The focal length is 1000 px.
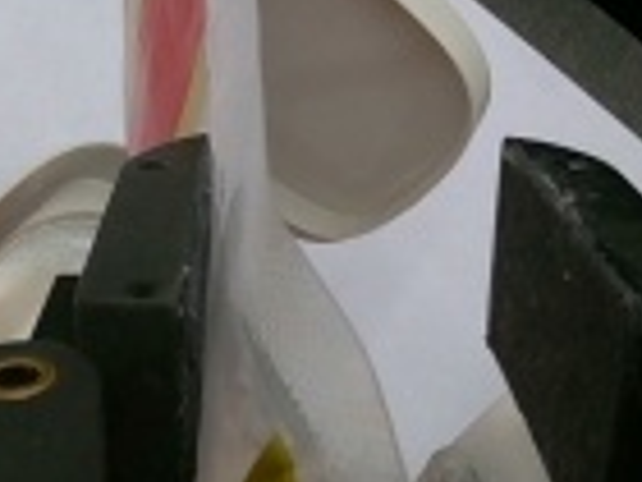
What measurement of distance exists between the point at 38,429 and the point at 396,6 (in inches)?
5.76

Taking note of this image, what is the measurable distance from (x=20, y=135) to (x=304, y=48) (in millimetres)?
167

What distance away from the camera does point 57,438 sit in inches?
2.61

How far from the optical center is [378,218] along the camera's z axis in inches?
9.34

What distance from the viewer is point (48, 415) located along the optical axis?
69mm

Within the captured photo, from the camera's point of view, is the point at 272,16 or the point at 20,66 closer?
the point at 272,16

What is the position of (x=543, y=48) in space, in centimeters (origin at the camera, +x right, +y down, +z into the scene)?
(29.5, -25.9, 134.4)

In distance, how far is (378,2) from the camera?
198 mm

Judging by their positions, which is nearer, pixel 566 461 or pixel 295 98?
pixel 566 461

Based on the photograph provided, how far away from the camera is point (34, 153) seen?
0.347 meters

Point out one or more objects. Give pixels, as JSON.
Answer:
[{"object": "bag", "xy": [231, 346]}]

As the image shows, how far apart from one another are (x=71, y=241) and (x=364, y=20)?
0.339ft

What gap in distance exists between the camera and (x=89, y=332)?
0.253 ft

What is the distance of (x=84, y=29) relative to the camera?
0.378 meters

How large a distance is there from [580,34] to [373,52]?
1.205 meters

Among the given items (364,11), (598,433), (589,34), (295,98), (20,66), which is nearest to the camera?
(598,433)

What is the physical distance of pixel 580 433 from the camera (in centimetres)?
8.9

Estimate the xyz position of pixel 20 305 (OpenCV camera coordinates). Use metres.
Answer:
(-0.075, 0.016, 0.244)
